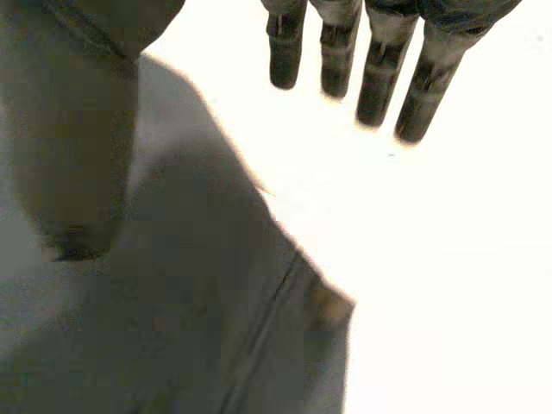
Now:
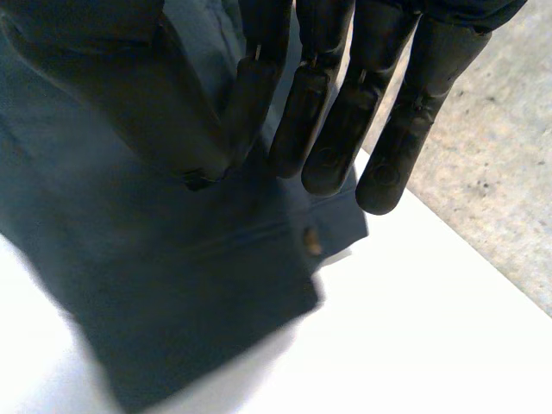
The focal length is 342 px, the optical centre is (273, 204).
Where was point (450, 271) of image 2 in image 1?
[396, 316]
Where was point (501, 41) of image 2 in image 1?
[390, 109]
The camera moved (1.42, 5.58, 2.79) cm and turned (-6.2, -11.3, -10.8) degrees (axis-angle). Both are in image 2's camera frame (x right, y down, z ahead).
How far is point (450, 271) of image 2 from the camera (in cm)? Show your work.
Match in image 1: (396, 316)
Lens distortion: small
Corrected for the turn = (396, 316) rotated by (6.2, 11.3, 10.8) degrees = (451, 313)
Parallax in y = 313 - 271 = 42 px
Pixels from centre = 313 - 204 = 109 px
Depth = (focal length * move down - pixels from centre * move ahead) / parallax = (342 * 5.58 - 109 * 2.79) / 42 = (1908.36 - 304.11) / 42 = 1604.25 / 42 = 38.2 cm
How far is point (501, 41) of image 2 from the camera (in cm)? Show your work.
Match in image 1: (390, 109)
Lens distortion: small
Corrected for the turn = (390, 109) rotated by (6.2, 11.3, 10.8) degrees = (500, 90)
Parallax in y = 90 - 41 = 49 px
Pixels from centre = 90 - 204 = -114 px
Depth = (focal length * move down - pixels from centre * move ahead) / parallax = (342 * 5.58 - (-114) * 2.79) / 49 = (1908.36 - (-318.06)) / 49 = 2226.42 / 49 = 45.4 cm
